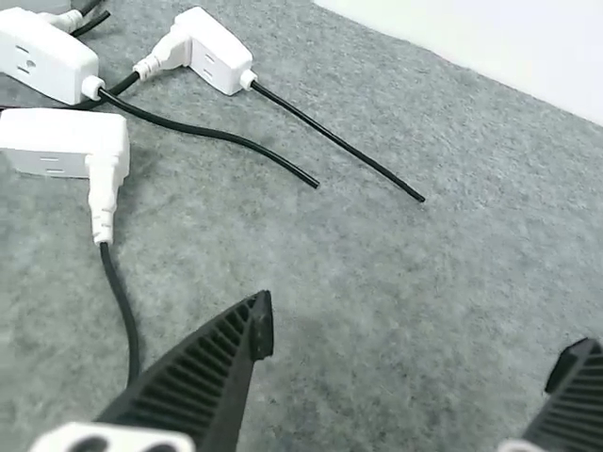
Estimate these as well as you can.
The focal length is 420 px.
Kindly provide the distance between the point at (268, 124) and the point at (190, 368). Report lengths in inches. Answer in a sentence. The estimated distance from the point at (190, 368) to the point at (268, 124) is 7.3 in.
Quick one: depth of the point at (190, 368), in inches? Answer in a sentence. The point at (190, 368) sits 3.7 in from the camera.
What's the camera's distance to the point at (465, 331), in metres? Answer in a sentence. The depth of the point at (465, 331) is 0.216 m.
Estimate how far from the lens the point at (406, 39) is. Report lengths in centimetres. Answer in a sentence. The distance between the lens and the point at (406, 39) is 36.4 cm.
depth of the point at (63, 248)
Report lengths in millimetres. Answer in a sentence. The camera is separated from the point at (63, 248) by 181 mm.
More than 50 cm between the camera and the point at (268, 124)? no
